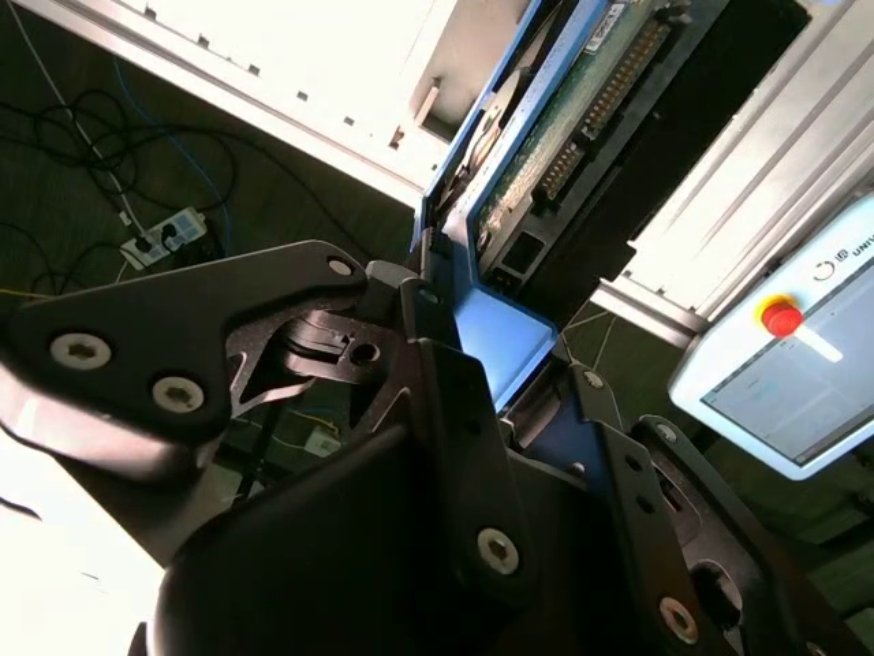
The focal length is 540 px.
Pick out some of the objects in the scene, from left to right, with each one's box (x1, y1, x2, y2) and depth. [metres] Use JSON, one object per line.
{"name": "black cable", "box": [0, 90, 374, 258], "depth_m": 1.253}
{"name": "white power strip", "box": [120, 208, 206, 271], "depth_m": 1.331}
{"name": "white power strip", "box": [303, 426, 341, 458], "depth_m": 1.673}

